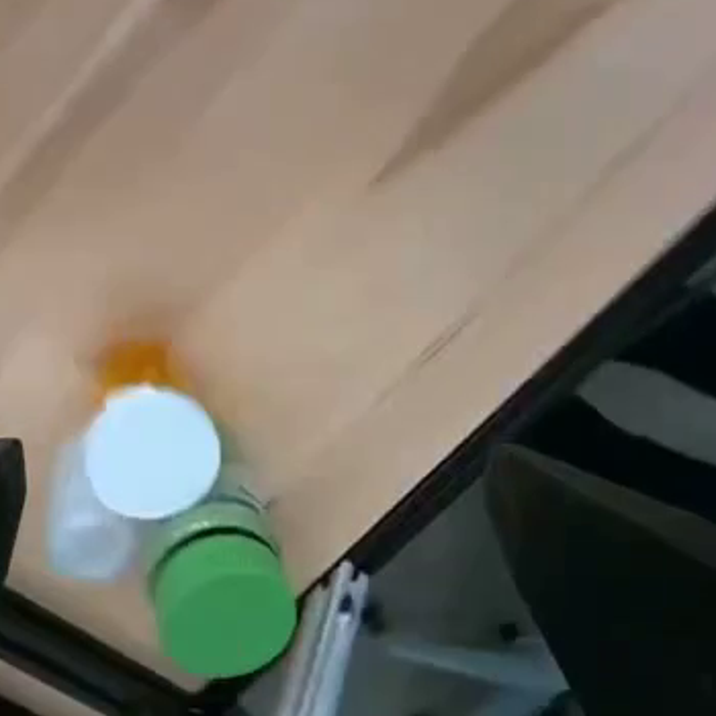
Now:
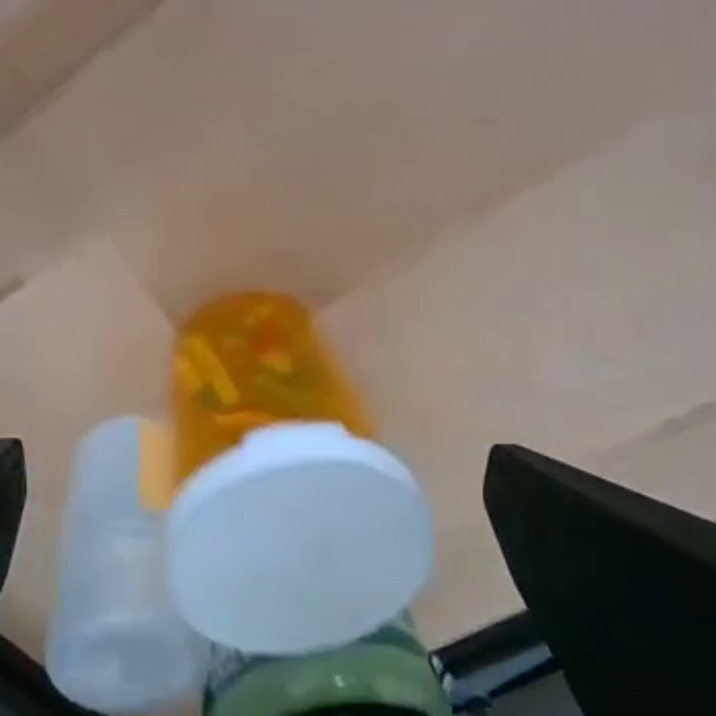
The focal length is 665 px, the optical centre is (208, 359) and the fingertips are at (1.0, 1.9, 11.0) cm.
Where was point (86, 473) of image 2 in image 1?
[61, 465]
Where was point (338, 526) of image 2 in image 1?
[166, 438]
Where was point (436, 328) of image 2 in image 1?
[246, 333]
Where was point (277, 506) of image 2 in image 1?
[130, 432]
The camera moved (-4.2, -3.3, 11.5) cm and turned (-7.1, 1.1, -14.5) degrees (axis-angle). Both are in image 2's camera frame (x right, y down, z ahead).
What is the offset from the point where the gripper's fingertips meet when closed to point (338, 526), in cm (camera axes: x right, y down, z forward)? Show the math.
In image 1: (166, 438)
Lens distortion: small
Without the rotation = (166, 438) rotated by (7.1, -1.1, 14.5) degrees = (146, 342)
Parallax in x = 146 - 338 = -192 px
Pixels from centre = 146 - 208 = -62 px
Depth = (focal length * move right - pixels from centre * move ahead) / parallax = (665 * (-4.2) - (-62) * 11.5) / (-192) = (-2793 - (-713)) / (-192) = -2080 / (-192) = 10.8 cm
Right of the camera = (x - centre x) * depth / focal length = (338 - 208) * 10.8 / 665 = 2.1 cm
Down from the camera = (y - centre y) * depth / focal length = (526 - 359) * 10.8 / 665 = 2.7 cm
Offset = (right, down, depth) - fingertips = (2.1, 2.7, 10.8) - (1.0, 1.9, 11.0) = (1.1, 0.8, -0.2) cm
Between the fingers? yes
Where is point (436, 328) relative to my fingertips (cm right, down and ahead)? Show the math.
In image 1: (246, 333)
Lens distortion: small
Without the rotation = (246, 333) rotated by (7.1, -1.1, 14.5) degrees = (250, 260)
Parallax in x = 250 - 436 = -186 px
Pixels from centre = 250 - 208 = 42 px
Depth = (focal length * move right - pixels from centre * move ahead) / parallax = (665 * (-4.2) - 42 * 11.5) / (-186) = (-2793 - 483) / (-186) = -3276 / (-186) = 17.6 cm
Right of the camera = (x - centre x) * depth / focal length = (436 - 208) * 17.6 / 665 = 6.0 cm
Down from the camera = (y - centre y) * depth / focal length = (328 - 359) * 17.6 / 665 = -0.8 cm
Offset = (right, down, depth) - fingertips = (6.0, -0.8, 17.6) - (1.0, 1.9, 11.0) = (5.0, -2.7, 6.6) cm
Between the fingers? no
